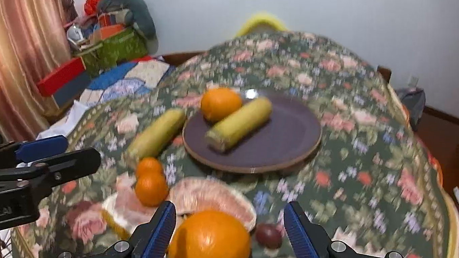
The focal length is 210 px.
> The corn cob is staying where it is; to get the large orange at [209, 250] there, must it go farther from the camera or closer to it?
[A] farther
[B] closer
A
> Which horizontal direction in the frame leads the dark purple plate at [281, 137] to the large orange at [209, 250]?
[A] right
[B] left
B
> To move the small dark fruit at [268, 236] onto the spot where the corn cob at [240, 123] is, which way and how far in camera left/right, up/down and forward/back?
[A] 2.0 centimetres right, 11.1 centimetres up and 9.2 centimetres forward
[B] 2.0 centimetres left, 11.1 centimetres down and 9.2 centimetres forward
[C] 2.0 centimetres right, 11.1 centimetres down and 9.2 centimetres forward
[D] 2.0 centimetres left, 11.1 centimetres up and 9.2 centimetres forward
D
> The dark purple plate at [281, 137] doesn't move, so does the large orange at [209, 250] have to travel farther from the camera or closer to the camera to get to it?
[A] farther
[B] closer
A
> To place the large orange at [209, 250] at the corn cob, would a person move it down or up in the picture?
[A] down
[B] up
B
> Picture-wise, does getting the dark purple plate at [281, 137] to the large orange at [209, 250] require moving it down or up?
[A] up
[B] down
B
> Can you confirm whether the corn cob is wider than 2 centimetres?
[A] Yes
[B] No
A
